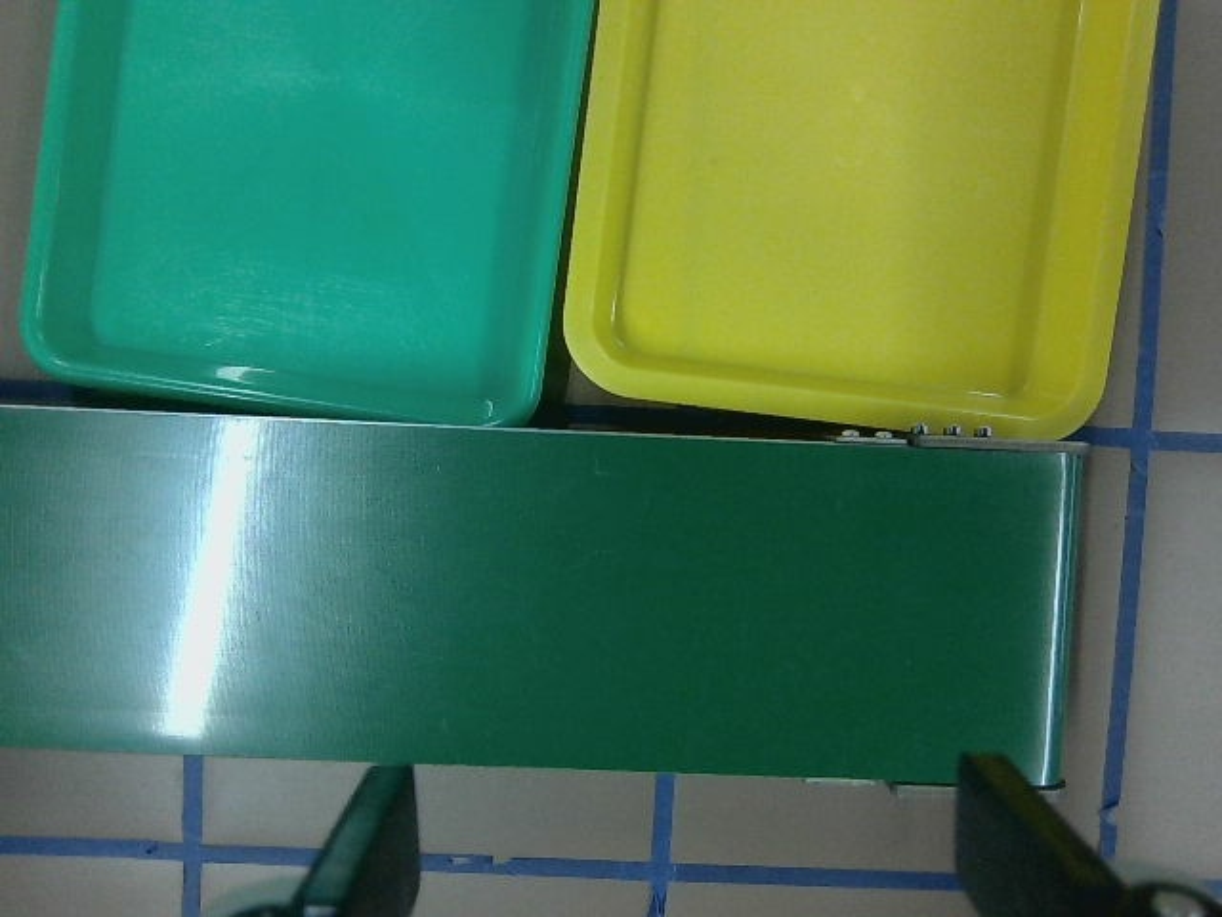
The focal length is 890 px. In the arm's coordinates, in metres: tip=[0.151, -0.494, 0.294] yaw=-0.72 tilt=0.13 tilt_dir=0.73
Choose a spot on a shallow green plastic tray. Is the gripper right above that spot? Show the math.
Shallow green plastic tray: at (298, 205)
Going straight down, the gripper lands at: (637, 598)
Offset right in the image ≈ -0.164 m
Offset up in the image ≈ 0.190 m
Image right, in the arm's axes = (cos(yaw), sin(yaw)) = (cos(-0.72), sin(-0.72)) = (0.752, -0.659)
Image up, in the arm's axes = (-sin(yaw), cos(yaw)) = (0.659, 0.752)
Move = offset right × image right + offset up × image up = -0.164 × (0.752, -0.659) + 0.190 × (0.659, 0.752) = (0.002, 0.251) m
Target = tip + move = (0.151, -0.494) + (0.002, 0.251) = (0.153, -0.243) m
Distance to move = √(0.002² + 0.251²) = 0.251 m
Lined up (within 0.02 m)? 0.251 ≥ 0.02, so no
